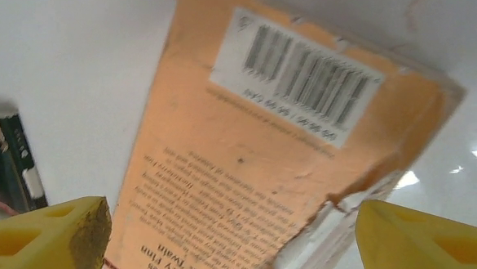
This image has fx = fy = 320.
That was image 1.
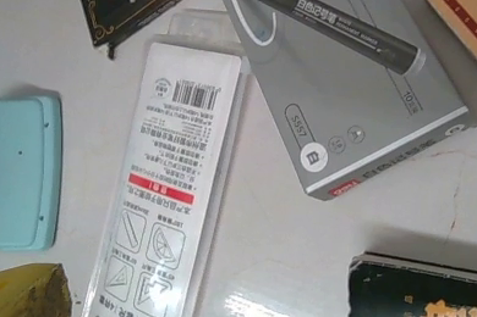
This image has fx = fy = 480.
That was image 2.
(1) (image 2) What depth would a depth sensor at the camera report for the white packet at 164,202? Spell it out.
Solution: thirty centimetres
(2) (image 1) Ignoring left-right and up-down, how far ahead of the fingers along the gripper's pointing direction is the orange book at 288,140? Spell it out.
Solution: three centimetres
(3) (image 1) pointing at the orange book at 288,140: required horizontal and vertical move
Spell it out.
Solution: two centimetres to the right, then zero centimetres up
